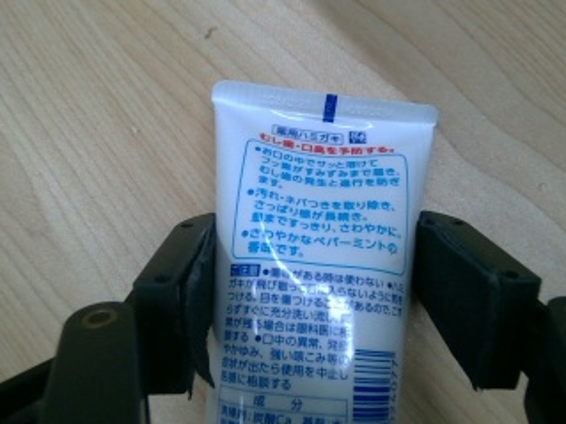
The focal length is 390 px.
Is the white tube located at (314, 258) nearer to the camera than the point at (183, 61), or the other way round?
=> the white tube located at (314, 258)
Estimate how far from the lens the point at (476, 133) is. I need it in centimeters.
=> roughly 11.3 centimetres
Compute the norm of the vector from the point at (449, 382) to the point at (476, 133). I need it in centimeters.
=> roughly 7.1 centimetres
